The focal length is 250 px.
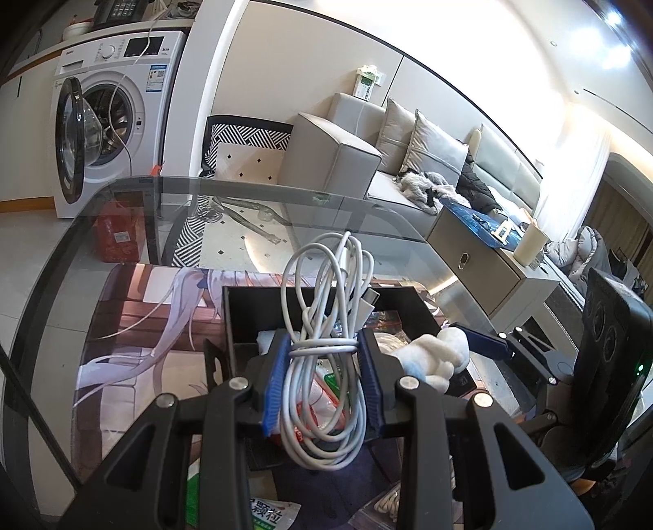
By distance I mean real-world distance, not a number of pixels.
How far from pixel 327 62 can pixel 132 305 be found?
1.58 metres

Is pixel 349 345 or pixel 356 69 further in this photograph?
pixel 356 69

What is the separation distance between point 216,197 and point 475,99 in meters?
2.19

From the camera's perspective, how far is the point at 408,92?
1.33m

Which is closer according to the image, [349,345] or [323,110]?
[349,345]

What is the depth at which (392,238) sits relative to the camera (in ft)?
1.67

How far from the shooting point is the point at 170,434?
5.1cm

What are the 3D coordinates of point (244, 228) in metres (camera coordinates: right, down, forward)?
(-0.124, -0.065, 0.371)

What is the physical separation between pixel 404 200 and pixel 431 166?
0.39 m

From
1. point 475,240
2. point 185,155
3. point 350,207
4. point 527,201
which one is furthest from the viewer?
point 527,201

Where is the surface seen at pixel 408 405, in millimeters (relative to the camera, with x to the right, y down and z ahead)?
(28, 45, 72)

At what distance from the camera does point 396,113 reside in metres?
1.21

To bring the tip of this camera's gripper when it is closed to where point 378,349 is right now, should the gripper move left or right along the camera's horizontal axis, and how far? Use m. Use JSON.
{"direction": "right", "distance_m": 0.023}

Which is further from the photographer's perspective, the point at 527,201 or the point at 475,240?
the point at 527,201

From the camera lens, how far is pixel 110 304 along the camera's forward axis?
0.589 feet

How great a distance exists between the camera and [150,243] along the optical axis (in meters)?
0.26

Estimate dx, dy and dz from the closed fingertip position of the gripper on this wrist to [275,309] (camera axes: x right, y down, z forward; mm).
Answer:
(-38, -5, 58)

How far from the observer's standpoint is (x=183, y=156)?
83.1 cm

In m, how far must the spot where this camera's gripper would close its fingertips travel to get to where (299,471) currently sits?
0.12

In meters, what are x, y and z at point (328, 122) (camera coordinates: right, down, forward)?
(0.018, -0.781, 1.157)

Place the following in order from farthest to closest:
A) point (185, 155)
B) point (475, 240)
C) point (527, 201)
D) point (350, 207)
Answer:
1. point (527, 201)
2. point (185, 155)
3. point (475, 240)
4. point (350, 207)

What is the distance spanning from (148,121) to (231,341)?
1000mm

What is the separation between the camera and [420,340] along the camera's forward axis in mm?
149

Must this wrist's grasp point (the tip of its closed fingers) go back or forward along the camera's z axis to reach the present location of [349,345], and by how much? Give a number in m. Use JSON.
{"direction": "back", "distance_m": 0.024}

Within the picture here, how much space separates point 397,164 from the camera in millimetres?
1361

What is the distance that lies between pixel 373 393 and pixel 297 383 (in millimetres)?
37

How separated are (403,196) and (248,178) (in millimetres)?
979
